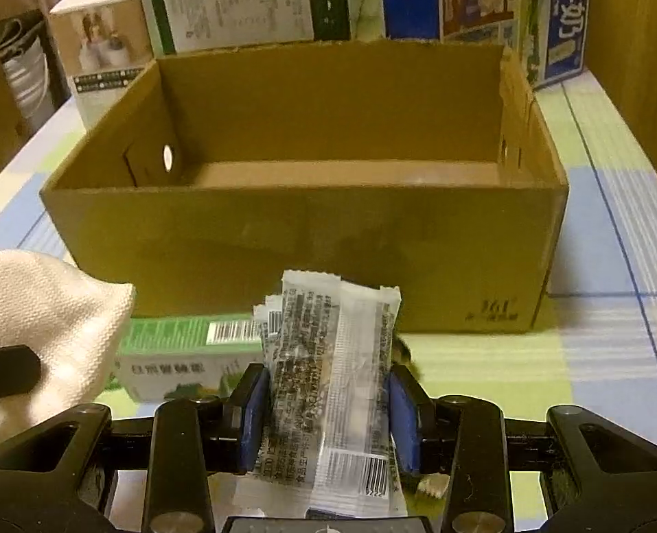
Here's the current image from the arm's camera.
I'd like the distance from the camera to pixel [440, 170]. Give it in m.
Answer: 0.486 m from the camera.
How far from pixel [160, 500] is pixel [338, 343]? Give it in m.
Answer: Close to 0.085 m.
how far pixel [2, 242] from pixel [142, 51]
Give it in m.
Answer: About 0.269 m apart.
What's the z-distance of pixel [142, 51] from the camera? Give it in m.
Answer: Roughly 0.529 m from the viewpoint.
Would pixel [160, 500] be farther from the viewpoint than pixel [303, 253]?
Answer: no
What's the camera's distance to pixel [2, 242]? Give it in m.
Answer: Close to 0.485 m.
